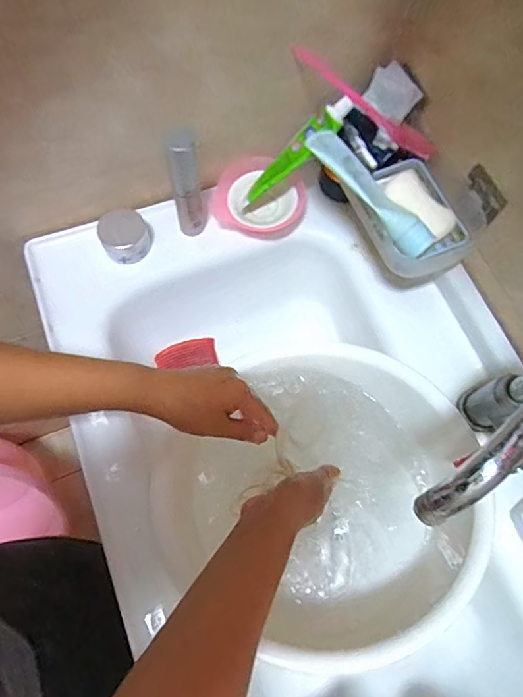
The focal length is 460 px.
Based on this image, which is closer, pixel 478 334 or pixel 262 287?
pixel 478 334

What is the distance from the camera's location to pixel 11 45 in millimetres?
387

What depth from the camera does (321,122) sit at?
1.754ft

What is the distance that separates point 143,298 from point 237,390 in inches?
9.54

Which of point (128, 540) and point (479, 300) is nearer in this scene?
point (128, 540)

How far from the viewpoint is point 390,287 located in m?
0.618

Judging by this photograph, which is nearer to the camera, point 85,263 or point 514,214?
point 514,214

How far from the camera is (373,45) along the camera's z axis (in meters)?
0.532

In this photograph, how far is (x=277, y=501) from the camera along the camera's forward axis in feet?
1.379

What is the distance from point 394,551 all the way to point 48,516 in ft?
3.104

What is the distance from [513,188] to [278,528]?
0.398 m

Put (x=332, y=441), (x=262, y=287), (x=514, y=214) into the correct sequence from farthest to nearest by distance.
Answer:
(x=262, y=287)
(x=332, y=441)
(x=514, y=214)

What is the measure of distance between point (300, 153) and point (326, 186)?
0.280 ft

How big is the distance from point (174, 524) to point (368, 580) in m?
0.231

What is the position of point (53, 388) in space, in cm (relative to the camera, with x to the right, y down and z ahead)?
(-16.2, 3.1, 36.3)

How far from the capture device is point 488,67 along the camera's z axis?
0.440 m

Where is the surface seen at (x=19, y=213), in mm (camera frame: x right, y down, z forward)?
(-287, -160, 551)

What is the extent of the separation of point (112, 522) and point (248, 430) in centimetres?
18.3

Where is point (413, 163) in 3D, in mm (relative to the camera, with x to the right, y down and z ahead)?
(181, -219, 552)

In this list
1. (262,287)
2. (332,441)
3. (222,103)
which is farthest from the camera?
(262,287)

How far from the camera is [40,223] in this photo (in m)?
0.577

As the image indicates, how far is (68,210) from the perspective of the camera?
575 mm

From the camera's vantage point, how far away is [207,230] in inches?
24.18
